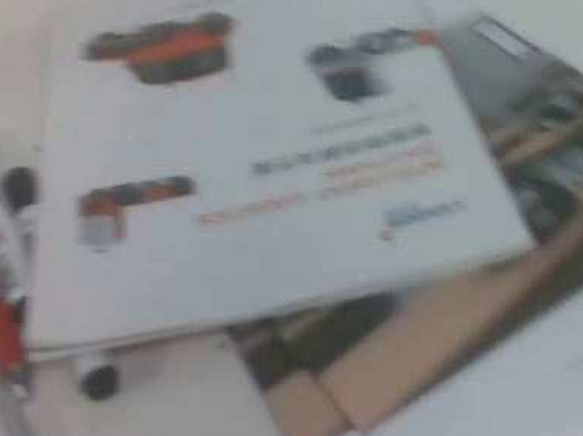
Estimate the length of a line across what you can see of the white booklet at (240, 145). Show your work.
Actual span ≈ 22.4 cm
Endpoints: (42, 184), (463, 102)
Apparent span = √((463 - 42)² + (184 - 102)²) = 429 px
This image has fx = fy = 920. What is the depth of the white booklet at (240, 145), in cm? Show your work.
Distance = focal length × actual span / apparent span = 920 × 22.4 / 429 = 48.0 cm
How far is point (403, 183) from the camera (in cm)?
45.2
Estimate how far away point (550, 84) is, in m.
0.50
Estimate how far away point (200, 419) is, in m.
0.37
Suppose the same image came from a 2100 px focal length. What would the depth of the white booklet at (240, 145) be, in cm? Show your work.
Distance = focal length × actual span / apparent span = 2100 × 22.4 / 429 = 109.7 cm
